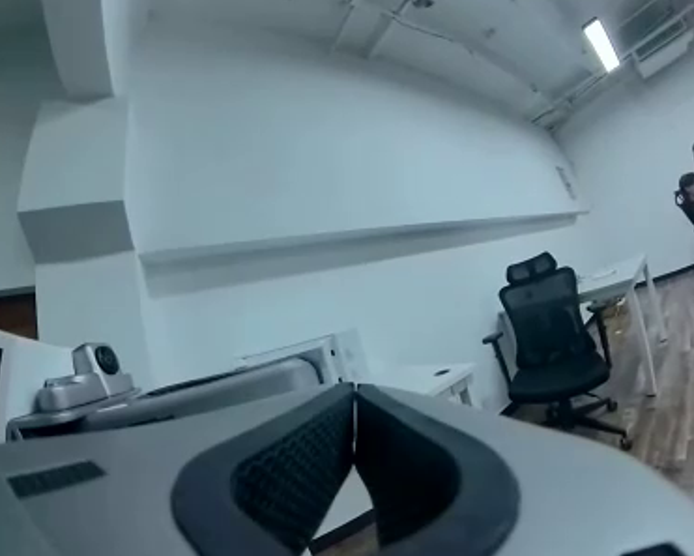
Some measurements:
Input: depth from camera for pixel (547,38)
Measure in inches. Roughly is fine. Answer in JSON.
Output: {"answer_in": 83}
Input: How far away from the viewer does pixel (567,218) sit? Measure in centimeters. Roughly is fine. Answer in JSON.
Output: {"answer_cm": 326}
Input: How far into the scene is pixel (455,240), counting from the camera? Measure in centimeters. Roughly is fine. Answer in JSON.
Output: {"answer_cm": 203}
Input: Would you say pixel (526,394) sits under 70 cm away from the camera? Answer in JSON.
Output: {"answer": false}
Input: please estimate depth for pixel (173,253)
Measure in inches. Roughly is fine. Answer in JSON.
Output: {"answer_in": 42}
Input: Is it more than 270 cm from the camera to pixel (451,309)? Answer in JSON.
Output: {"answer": false}
